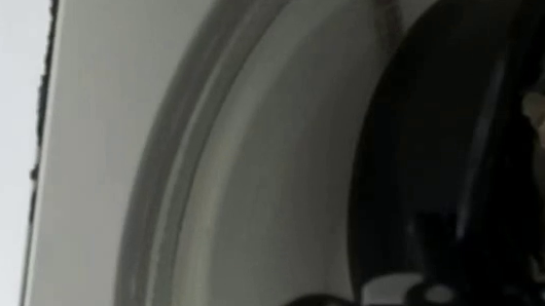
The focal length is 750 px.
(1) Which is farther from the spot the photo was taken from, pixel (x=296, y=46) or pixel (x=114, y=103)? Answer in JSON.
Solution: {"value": "pixel (x=296, y=46)"}
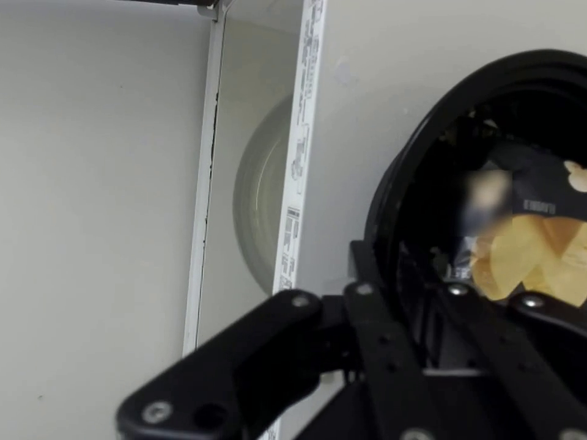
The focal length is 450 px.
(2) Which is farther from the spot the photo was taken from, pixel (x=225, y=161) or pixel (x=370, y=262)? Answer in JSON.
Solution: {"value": "pixel (x=225, y=161)"}
